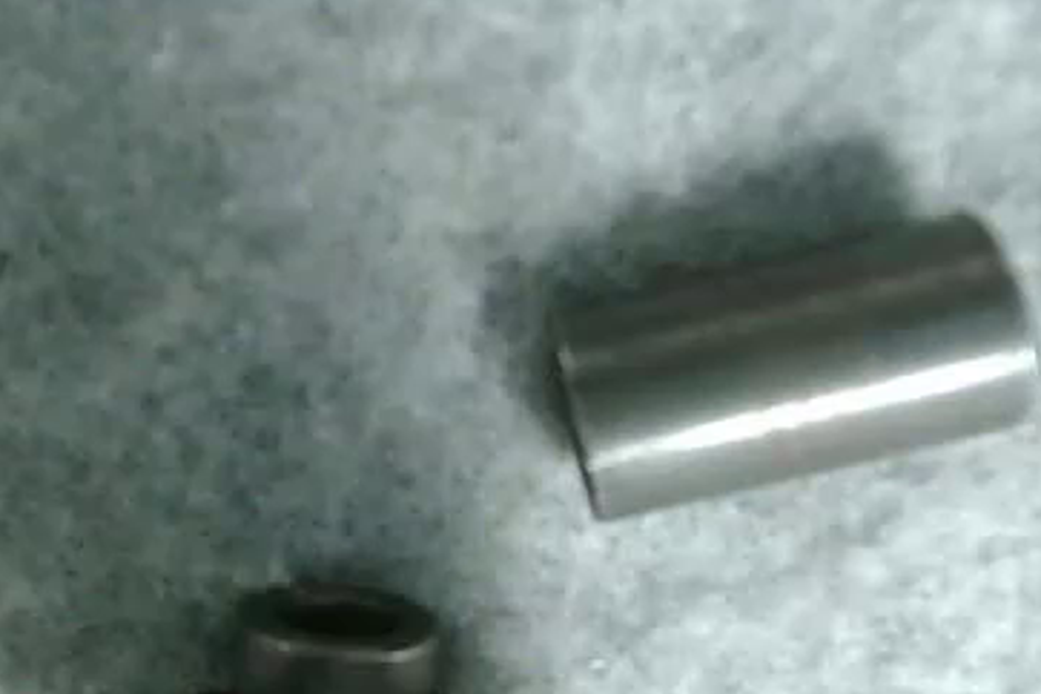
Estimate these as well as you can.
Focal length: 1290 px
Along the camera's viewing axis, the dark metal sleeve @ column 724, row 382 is ten centimetres out.
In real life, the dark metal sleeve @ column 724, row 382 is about three centimetres long.
